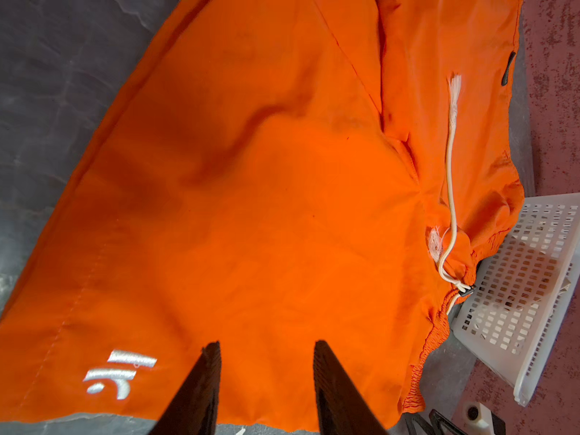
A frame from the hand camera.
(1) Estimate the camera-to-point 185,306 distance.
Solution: 0.146 metres
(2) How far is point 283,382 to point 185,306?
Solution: 0.114 metres
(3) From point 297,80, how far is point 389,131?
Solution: 0.100 metres
